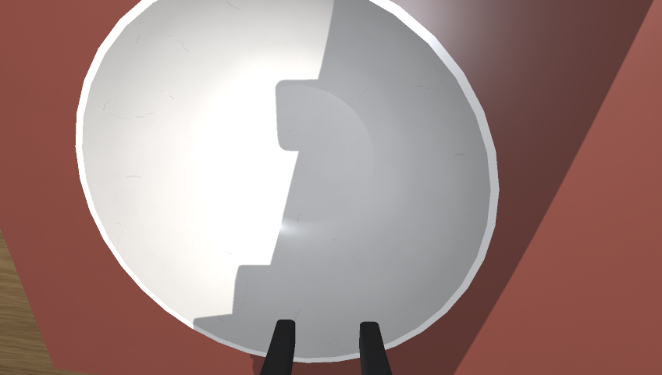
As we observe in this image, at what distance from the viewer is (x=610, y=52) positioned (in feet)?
0.615

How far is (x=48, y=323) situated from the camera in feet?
1.059

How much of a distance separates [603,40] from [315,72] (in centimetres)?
12.4

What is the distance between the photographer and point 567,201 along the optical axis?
21.7 cm

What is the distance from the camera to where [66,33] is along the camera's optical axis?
8.94 inches

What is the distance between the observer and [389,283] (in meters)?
0.220

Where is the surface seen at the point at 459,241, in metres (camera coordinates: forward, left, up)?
(0.190, -0.055, -0.023)

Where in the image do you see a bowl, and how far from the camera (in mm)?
(287, 169), 232 mm

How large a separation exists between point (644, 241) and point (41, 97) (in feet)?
1.067

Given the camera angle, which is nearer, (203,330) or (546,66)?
(546,66)

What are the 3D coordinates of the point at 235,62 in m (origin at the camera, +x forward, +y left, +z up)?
(0.205, 0.044, 0.058)

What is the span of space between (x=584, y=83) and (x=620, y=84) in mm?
14

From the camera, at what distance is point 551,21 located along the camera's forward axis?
18.7cm

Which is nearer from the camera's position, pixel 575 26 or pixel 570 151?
pixel 575 26

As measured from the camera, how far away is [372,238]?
23.2 centimetres

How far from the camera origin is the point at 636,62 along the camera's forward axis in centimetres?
18.7

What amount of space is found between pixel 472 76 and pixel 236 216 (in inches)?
5.55

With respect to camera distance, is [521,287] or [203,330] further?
[521,287]
